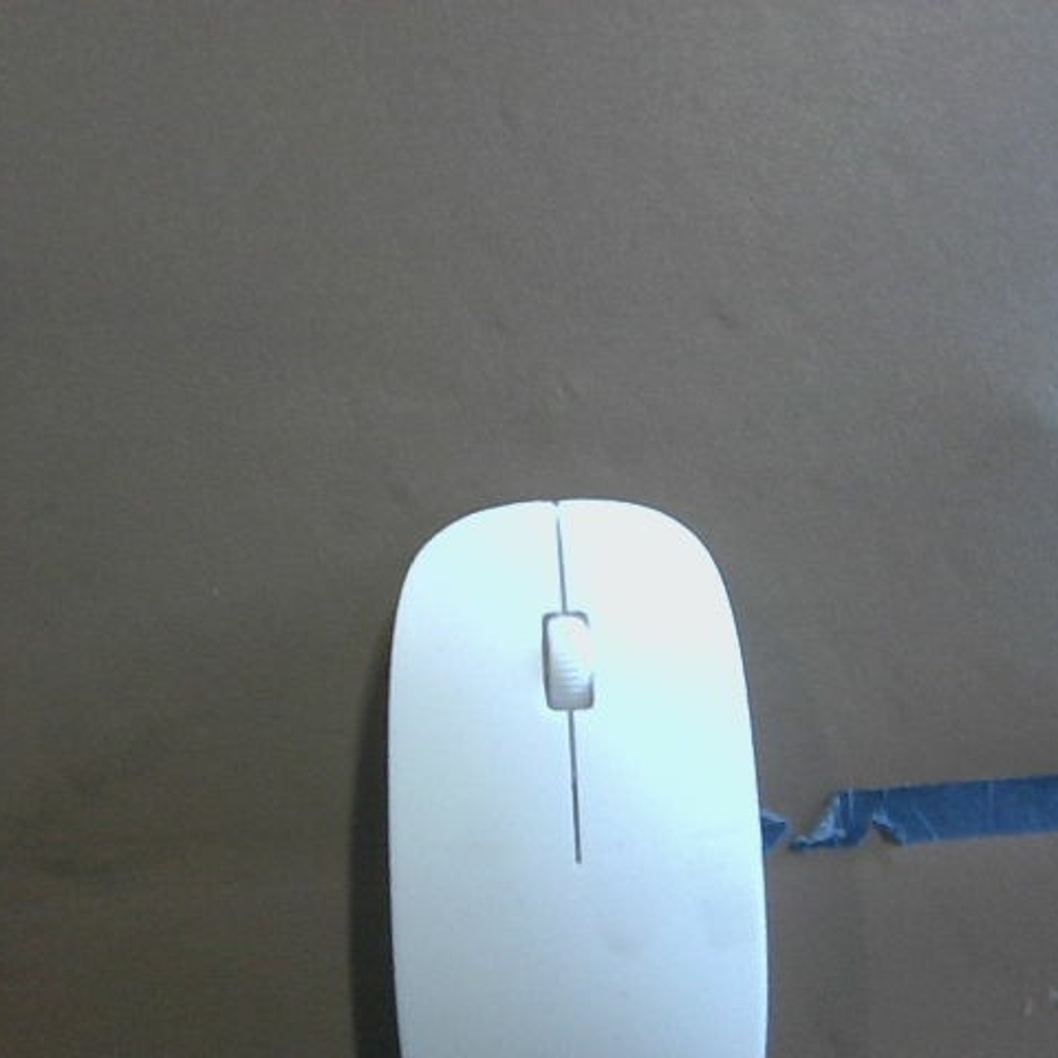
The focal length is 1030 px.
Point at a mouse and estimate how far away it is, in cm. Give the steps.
Location: (574, 843)
Endpoints: (389, 782), (755, 776)
Span in pixels = sqrt((755 - 389)^2 + (782 - 776)^2) = 366 px
Actual span: about 5.5 cm
Distance from the camera = focal length * actual span / span in pixels = 1030 * 5.5 / 366 = 15.5 cm
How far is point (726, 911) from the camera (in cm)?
15.1
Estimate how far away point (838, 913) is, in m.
0.18
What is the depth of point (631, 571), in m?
0.16
